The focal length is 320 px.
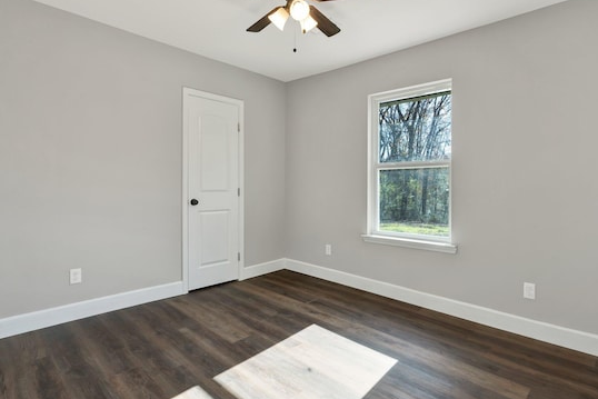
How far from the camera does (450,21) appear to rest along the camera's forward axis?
8.50ft

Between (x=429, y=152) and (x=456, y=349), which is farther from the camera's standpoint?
(x=429, y=152)

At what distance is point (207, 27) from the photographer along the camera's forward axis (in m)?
2.92

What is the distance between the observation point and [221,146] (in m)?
3.81

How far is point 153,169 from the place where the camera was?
3.31m

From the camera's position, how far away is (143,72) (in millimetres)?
3210

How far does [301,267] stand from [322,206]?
91 cm

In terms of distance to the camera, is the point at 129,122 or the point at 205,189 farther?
the point at 205,189

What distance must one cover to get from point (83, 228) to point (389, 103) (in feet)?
10.5

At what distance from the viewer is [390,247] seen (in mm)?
3336

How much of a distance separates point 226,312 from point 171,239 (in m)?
1.00

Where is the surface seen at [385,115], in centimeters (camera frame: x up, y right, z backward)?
(94, 97, -347)

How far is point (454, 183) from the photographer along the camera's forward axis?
2855mm

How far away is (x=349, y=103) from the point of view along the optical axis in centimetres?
370

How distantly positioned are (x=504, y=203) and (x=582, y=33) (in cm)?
135

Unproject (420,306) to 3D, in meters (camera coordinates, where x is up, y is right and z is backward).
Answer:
(-1.05, 1.21, -3.07)

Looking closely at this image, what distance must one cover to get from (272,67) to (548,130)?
2926 mm

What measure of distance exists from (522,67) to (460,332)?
7.23 ft

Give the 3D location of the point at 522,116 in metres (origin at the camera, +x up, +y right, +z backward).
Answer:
(0.67, 1.81, -2.43)

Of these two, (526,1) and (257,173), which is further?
(257,173)

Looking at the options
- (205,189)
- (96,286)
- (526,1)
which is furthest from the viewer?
(205,189)

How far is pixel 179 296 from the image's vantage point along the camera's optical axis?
3.48 metres

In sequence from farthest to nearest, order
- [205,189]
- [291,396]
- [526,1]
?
[205,189] > [526,1] > [291,396]
